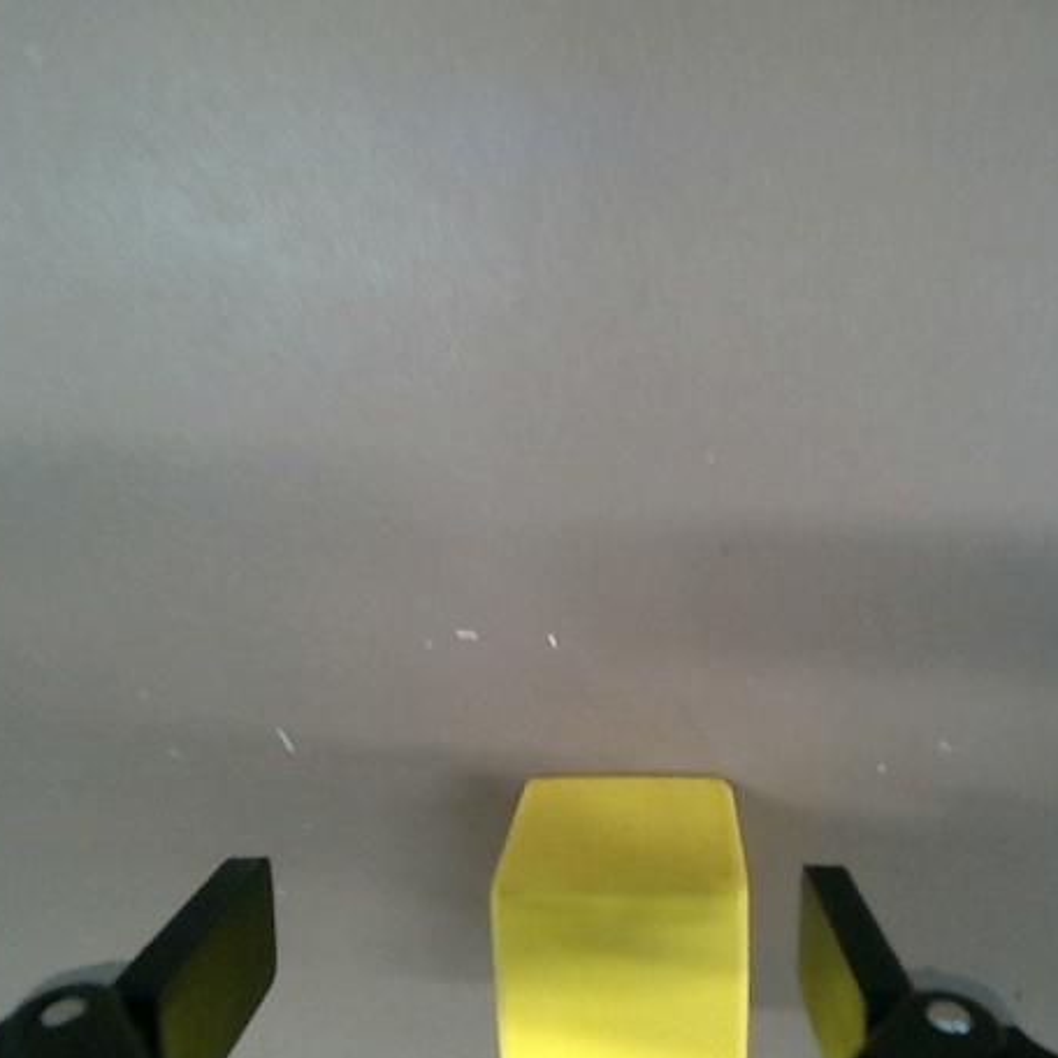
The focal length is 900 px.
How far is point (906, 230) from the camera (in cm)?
18.9
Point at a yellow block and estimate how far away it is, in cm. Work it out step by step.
Position in the image: (622, 880)
Opposite edges: (495, 940), (745, 940)
Apparent size = 745 - 495 = 250 px
True size ≈ 4.8 cm
Distance = focal length × true size / apparent size = 900 × 4.8 / 250 = 17.3 cm
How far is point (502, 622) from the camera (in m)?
0.213
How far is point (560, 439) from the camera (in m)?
0.203
